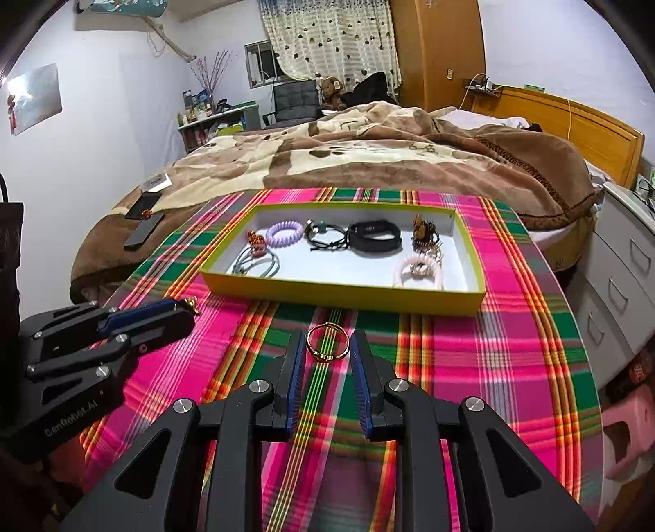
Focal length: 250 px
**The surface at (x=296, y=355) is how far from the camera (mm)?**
99 millimeters

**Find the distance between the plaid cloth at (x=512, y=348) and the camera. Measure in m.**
0.169 meters

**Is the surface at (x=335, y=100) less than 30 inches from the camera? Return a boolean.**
false

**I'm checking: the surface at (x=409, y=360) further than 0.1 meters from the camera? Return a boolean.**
true

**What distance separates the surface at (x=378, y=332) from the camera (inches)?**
8.1 inches

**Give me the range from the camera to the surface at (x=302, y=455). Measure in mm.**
136 millimeters

